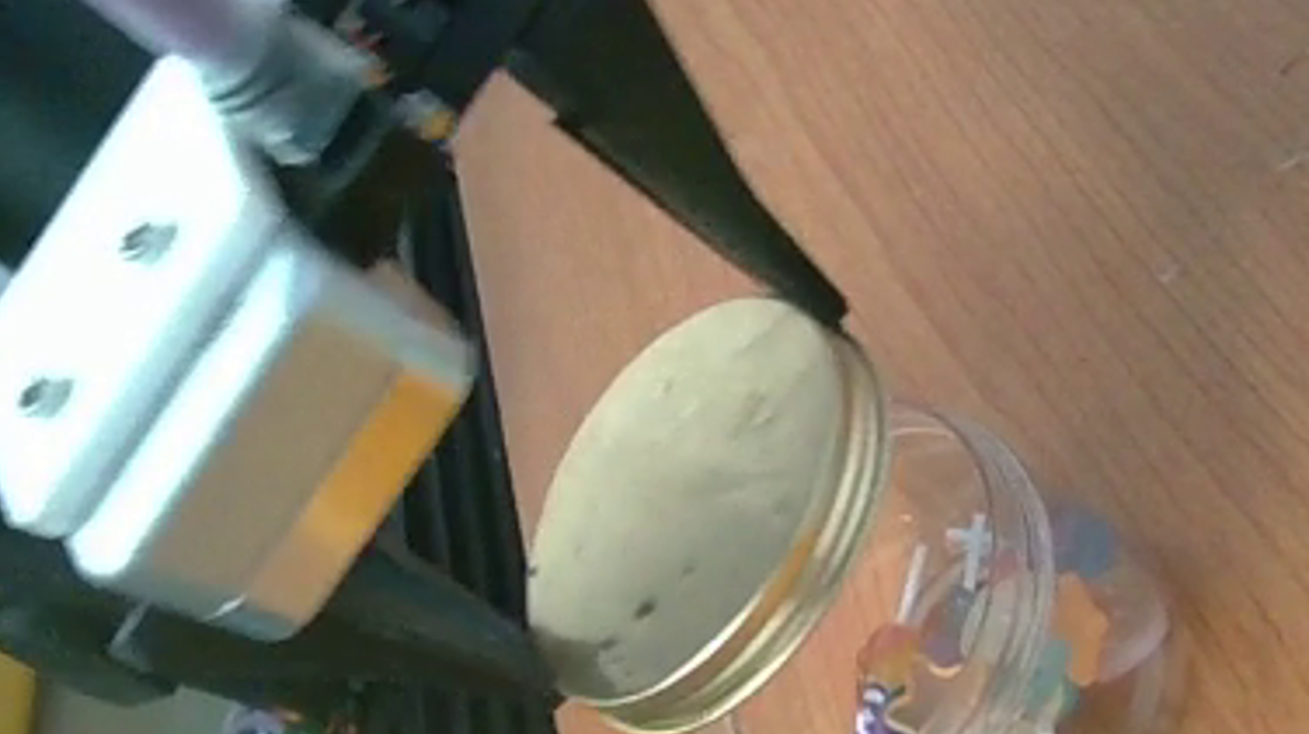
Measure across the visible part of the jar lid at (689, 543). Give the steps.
True size: about 7.6 cm
Edges: (596, 709), (813, 324)
Apparent size = sqrt((813 - 596)^2 + (709 - 324)^2) = 442 px
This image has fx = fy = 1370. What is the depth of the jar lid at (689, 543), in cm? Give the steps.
Distance from the camera = focal length * true size / apparent size = 1370 * 7.6 / 442 = 23.6 cm
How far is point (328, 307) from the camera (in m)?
0.133
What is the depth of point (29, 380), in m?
0.144
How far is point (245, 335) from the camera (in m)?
0.132
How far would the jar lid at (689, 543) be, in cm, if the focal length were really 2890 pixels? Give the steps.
Distance from the camera = focal length * true size / apparent size = 2890 * 7.6 / 442 = 49.7 cm
